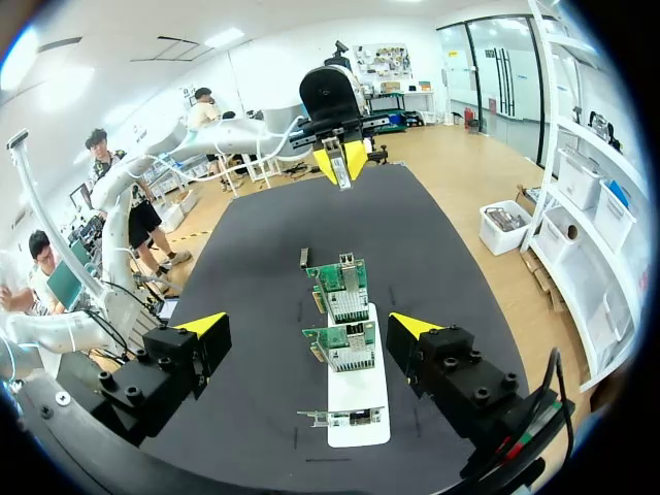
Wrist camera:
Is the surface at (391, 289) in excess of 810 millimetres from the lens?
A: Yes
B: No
B: No
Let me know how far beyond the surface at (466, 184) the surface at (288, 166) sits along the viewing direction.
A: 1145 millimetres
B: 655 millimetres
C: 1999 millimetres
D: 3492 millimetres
A: 1145 millimetres
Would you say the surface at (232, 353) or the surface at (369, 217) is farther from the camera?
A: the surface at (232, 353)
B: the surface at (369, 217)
B: the surface at (369, 217)
